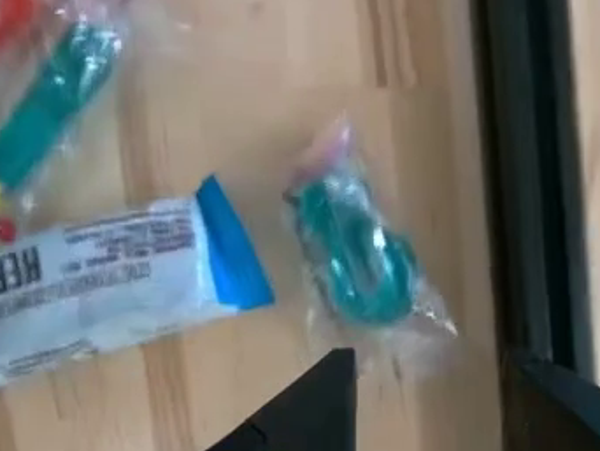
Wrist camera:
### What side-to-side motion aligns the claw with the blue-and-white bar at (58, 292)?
8.2 cm left.

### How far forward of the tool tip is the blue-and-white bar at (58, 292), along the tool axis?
Approximately 1.8 cm.

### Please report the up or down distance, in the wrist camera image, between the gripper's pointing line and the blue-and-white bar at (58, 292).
0.9 cm up.

